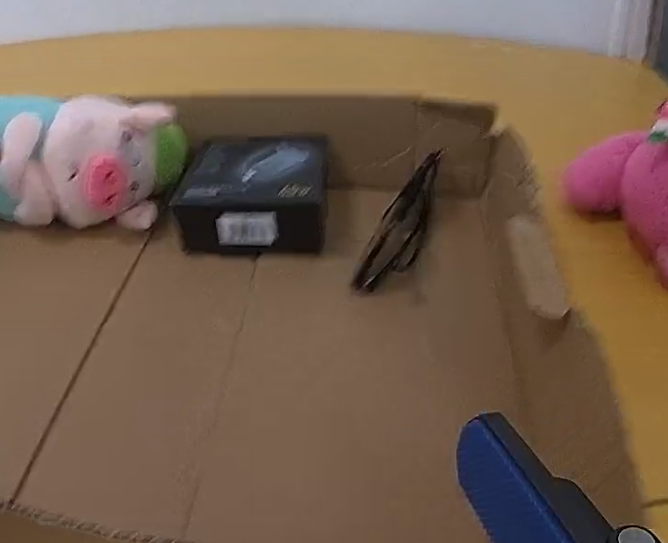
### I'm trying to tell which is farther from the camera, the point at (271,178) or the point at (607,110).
the point at (607,110)

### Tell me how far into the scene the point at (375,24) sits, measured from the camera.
86.6 centimetres

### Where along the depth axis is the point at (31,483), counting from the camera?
25.0 centimetres

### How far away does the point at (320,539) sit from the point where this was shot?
24.6 centimetres

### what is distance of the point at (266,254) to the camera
40.2 centimetres

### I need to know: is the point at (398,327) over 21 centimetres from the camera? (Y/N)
Y

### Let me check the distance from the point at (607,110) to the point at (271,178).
51.3 centimetres

